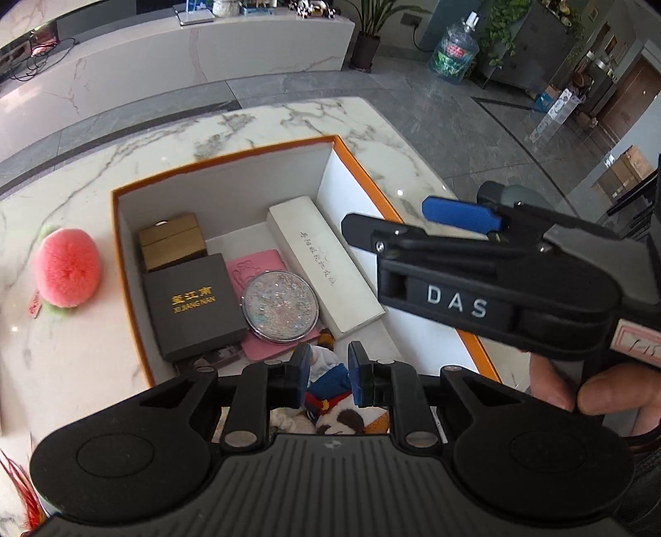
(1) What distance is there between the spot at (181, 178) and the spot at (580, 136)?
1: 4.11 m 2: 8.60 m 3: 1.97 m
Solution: 1
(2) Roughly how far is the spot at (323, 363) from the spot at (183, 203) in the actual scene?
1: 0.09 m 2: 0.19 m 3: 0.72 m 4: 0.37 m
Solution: 2
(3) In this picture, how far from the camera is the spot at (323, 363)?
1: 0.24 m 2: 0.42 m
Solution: 1
